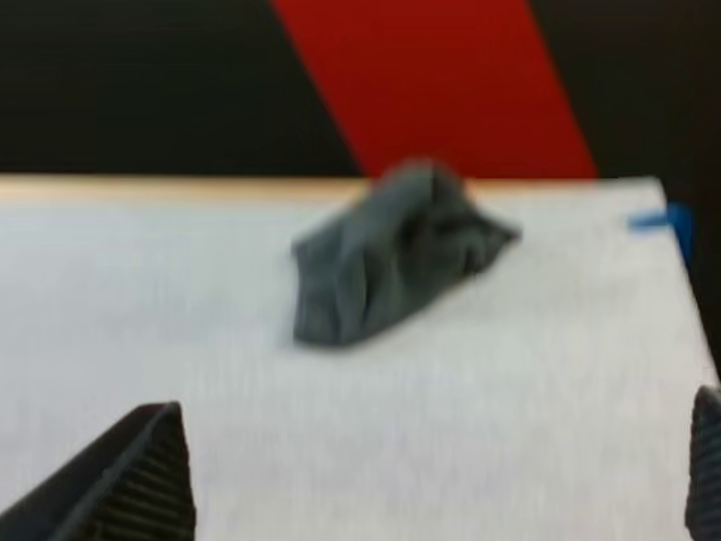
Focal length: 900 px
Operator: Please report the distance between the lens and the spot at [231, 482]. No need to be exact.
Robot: Looks like 56 cm.
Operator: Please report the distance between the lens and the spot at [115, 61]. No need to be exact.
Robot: Looks like 100 cm.
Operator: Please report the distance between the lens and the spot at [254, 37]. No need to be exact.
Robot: Looks like 96 cm.
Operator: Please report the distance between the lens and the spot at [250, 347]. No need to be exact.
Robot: Looks like 67 cm.
